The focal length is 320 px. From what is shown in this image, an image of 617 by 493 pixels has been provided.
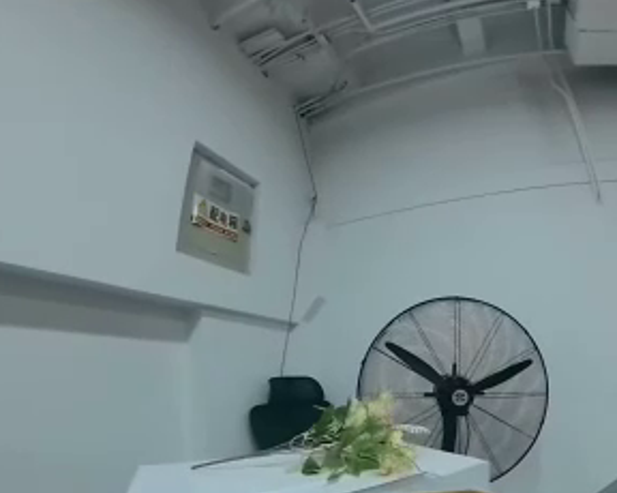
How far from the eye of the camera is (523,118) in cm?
175.2

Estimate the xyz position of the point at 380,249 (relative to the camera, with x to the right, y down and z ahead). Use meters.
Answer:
(0.423, 0.009, 1.959)

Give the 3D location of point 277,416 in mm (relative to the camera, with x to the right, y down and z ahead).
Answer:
(-197, 833, 1518)

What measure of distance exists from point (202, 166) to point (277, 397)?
1208 millimetres

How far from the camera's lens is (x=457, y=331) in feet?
3.673

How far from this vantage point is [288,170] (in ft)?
7.457

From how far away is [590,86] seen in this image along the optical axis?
1.591 meters

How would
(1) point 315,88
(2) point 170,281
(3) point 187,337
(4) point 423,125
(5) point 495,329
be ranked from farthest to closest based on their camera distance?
1. (1) point 315,88
2. (4) point 423,125
3. (3) point 187,337
4. (2) point 170,281
5. (5) point 495,329

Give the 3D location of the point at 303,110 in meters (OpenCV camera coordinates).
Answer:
(-0.068, -0.989, 2.485)

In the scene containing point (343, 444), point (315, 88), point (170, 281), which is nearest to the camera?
point (343, 444)

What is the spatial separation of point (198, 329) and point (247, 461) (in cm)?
118.4

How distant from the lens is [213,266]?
159.2cm

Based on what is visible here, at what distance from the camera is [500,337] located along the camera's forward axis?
1.064 m

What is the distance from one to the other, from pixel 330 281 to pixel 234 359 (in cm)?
76.8

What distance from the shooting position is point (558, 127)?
161.9 centimetres

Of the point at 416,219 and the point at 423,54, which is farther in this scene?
the point at 423,54

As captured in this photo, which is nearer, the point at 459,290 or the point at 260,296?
the point at 459,290

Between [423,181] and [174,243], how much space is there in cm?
139.7

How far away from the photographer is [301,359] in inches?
74.71

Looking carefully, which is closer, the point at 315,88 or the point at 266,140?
the point at 266,140

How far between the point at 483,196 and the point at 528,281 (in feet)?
1.878

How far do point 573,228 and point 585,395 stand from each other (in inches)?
35.62

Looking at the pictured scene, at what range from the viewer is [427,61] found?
7.218ft
